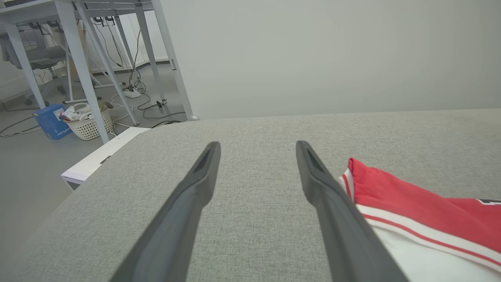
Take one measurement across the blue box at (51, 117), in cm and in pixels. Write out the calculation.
Real size: about 22.5 cm
Edge pixels: (46, 106), (62, 137)
Apparent size = sqrt((62 - 46)^2 + (137 - 106)^2) = 35 px
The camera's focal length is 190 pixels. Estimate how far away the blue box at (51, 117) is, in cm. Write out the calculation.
Depth = focal length * real size / apparent size = 190 * 22.5 / 35 = 122.1 cm
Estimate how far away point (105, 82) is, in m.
2.338
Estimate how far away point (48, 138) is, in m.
1.333
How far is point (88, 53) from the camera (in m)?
2.408
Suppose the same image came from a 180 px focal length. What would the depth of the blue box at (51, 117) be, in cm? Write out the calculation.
Depth = focal length * real size / apparent size = 180 * 22.5 / 35 = 115.7 cm
